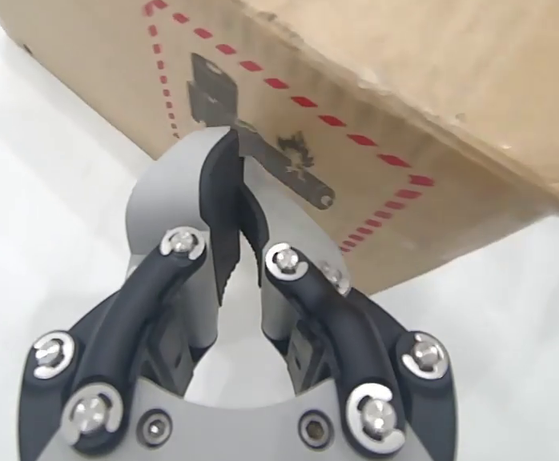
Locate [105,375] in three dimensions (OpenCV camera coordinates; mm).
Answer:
(-29, 25, 66)

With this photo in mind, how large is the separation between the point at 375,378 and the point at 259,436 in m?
0.022

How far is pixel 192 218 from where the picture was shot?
3.61 inches

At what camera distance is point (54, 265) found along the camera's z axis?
0.213m

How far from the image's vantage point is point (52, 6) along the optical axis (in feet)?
0.493

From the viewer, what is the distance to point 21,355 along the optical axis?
19.9 centimetres

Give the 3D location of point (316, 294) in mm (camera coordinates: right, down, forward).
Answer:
(8, 13, 84)

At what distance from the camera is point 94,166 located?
0.233 m

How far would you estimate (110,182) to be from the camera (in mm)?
232

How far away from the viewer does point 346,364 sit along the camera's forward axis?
0.073 m

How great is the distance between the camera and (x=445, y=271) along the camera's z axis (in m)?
0.248

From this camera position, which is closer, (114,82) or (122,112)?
(114,82)

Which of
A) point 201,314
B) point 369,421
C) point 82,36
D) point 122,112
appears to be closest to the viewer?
point 369,421

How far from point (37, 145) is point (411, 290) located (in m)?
0.252

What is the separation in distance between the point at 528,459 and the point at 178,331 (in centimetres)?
22.1

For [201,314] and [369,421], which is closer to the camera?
[369,421]

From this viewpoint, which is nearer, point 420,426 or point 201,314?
point 420,426

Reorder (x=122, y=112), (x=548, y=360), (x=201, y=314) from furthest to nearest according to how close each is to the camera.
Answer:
(x=548, y=360) > (x=122, y=112) > (x=201, y=314)

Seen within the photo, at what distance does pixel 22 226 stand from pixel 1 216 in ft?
0.052

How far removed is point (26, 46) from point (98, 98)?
8.4 centimetres

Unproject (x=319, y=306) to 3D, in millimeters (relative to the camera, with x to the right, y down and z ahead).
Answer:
(8, 15, 82)

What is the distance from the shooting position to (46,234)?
21.7cm
